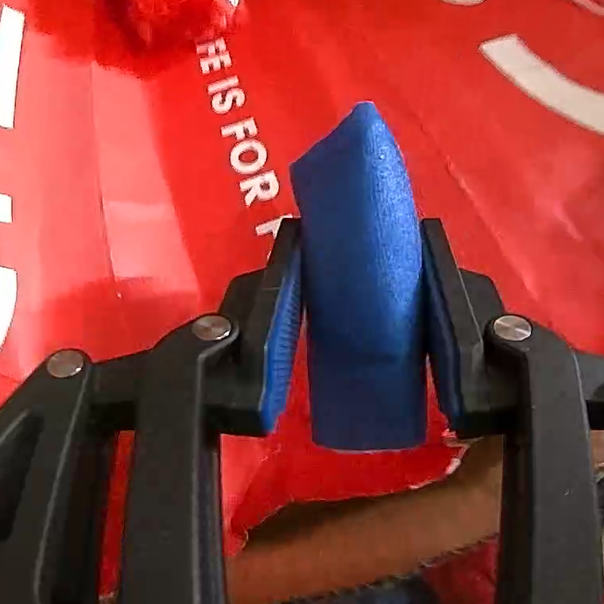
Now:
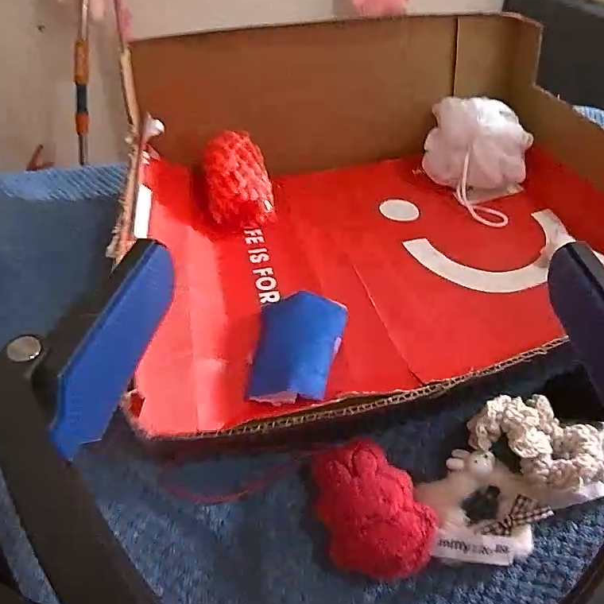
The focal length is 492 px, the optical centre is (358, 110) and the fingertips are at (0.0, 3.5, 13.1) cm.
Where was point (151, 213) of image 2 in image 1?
[23, 53]
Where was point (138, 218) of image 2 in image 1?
out of view
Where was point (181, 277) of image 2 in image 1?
[88, 168]
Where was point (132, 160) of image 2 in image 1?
out of view
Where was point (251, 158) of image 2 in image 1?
out of view
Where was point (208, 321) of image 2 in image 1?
[148, 253]
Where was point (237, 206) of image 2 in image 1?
[175, 7]
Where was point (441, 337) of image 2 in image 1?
[584, 242]
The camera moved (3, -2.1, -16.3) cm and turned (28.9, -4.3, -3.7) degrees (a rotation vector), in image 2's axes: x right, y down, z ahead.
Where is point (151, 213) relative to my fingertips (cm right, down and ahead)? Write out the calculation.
Match in image 1: (23, 53)
Lens distortion: too large to triangulate
Depth ≈ 31.3 cm
Right of the camera ≈ -14.3 cm
Down from the camera ≈ 7.1 cm
From the fingertips = (right, down, depth) - fingertips = (-14.3, 7.1, 31.3) - (0.0, 3.5, 13.1) = (-14.3, 3.6, 18.2) cm
Between the fingers? no
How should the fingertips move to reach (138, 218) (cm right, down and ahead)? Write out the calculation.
Match in image 1: out of view, so can't triangulate
Depth ≈ 29.9 cm
Right of the camera ≈ -14.6 cm
Down from the camera ≈ 7.2 cm
From the fingertips = (right, down, depth) - fingertips = (-14.6, 7.2, 29.9) - (0.0, 3.5, 13.1) = (-14.6, 3.7, 16.8) cm
Between the fingers? no
